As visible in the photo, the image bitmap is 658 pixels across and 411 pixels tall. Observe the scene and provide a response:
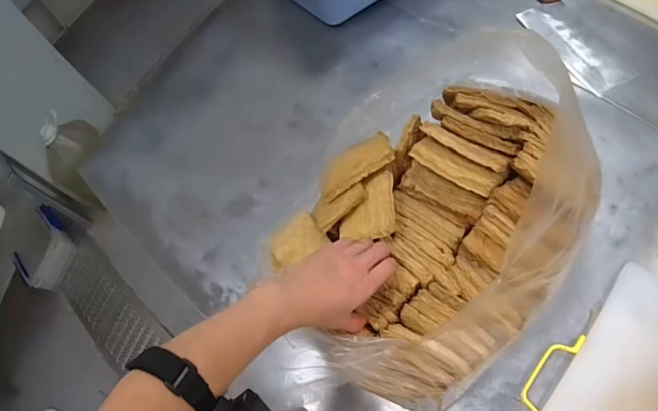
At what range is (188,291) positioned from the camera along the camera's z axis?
642 mm

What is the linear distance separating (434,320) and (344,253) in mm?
118

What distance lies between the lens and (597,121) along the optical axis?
21.70 inches

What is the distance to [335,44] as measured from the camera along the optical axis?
752 mm

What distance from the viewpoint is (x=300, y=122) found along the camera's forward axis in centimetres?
68.9

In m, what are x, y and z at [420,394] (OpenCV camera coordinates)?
(0.087, 0.191, 0.418)

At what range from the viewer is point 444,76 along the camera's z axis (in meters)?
0.63

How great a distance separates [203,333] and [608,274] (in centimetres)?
45.7

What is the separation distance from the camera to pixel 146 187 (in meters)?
0.76

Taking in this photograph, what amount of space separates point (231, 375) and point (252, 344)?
0.109ft

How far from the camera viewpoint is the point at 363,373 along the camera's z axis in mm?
433

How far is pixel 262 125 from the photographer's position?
710 mm

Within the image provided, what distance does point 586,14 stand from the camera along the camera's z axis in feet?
2.08

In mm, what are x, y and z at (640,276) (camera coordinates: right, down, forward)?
(371, 80, 440)

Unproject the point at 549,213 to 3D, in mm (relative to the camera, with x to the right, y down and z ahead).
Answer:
(171, 4, 321)
